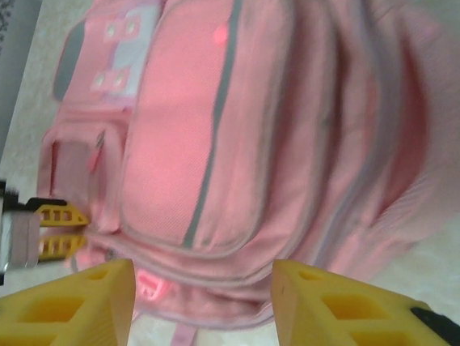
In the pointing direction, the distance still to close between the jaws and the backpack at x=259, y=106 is 14.9 centimeters.
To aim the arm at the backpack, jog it 4.1 centimeters right and 0.5 centimeters up.
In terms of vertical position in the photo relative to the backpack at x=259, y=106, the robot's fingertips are further down.
